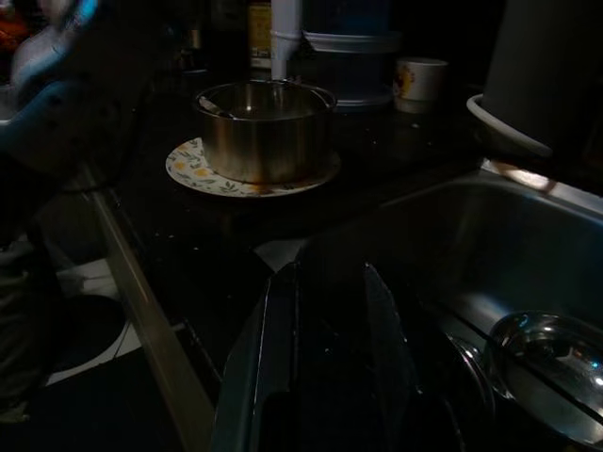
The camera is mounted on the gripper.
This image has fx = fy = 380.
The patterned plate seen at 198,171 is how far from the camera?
41.8 centimetres
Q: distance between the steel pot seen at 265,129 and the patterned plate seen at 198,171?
10.5 centimetres
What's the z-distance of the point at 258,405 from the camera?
6.4 centimetres
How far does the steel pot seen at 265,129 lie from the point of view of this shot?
35.8 centimetres
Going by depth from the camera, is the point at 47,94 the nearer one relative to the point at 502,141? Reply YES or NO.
YES
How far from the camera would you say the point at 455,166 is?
51.6 centimetres
